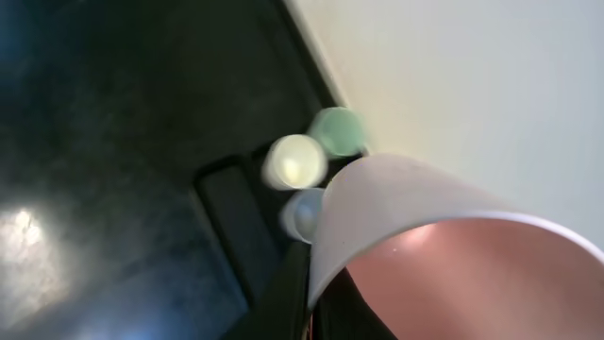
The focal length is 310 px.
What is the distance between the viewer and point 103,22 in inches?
17.03

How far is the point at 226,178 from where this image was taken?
448 mm

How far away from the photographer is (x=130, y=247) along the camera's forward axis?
38.8 centimetres

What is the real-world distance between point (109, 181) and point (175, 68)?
0.618 feet

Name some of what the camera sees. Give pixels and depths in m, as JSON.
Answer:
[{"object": "lilac cup", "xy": [453, 255], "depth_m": 0.121}, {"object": "black tray", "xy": [226, 217], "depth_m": 0.437}, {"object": "pale cup", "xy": [294, 161], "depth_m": 0.409}, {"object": "bluish cup", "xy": [304, 212], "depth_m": 0.390}, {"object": "green cup", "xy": [337, 131], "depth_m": 0.445}]

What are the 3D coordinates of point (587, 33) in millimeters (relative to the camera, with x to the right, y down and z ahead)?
(238, -112, 248)

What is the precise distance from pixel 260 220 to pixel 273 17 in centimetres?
35.0

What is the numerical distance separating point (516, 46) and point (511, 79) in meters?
0.030

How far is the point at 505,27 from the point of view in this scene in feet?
0.949

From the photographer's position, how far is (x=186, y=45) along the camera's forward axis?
469 millimetres

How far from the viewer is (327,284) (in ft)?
0.245

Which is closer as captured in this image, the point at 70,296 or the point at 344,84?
the point at 70,296

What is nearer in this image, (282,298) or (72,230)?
(282,298)

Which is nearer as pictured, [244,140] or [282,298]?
[282,298]

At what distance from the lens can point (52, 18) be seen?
40.9 cm

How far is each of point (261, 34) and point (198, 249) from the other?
0.362m

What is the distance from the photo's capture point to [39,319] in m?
0.342

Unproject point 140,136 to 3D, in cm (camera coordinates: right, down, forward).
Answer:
(-21.3, -4.7, 41.8)
